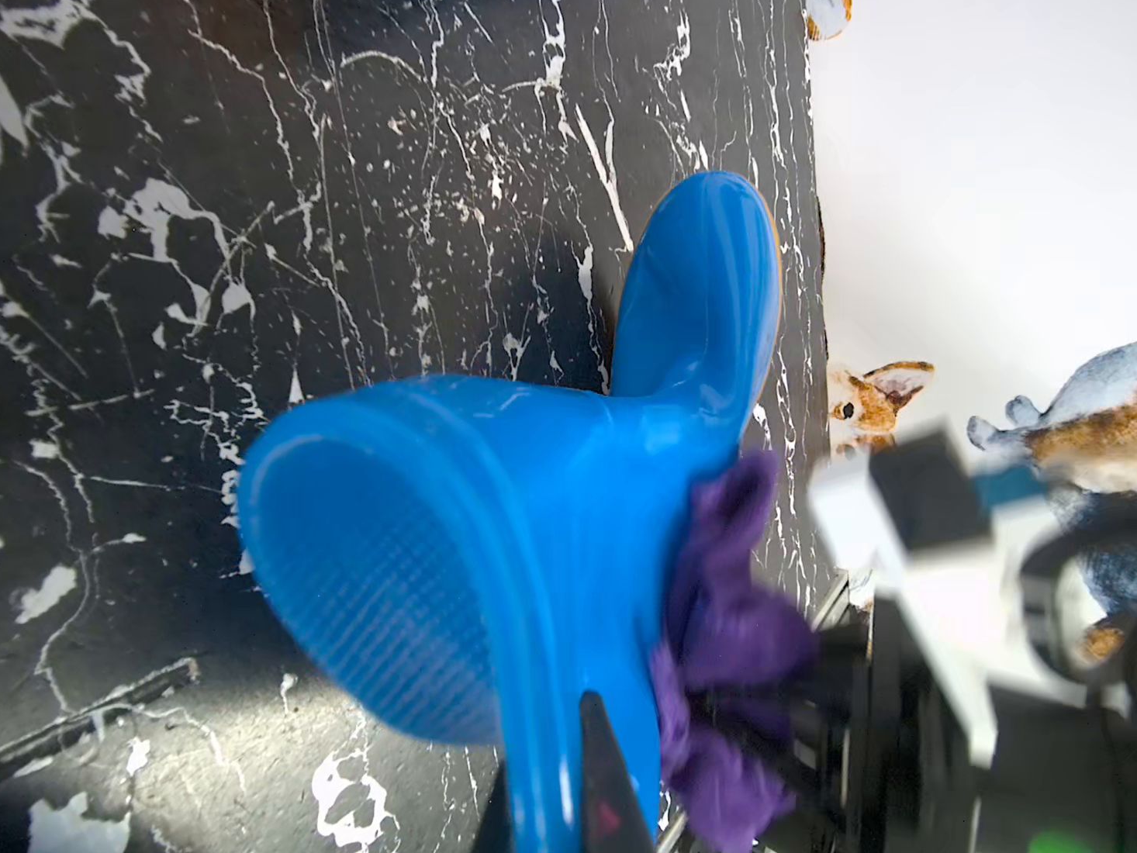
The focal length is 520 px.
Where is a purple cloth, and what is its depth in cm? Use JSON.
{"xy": [730, 781], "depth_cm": 21.8}
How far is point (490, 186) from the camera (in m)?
0.238
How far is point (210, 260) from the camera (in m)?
0.162
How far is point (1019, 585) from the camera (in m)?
0.163
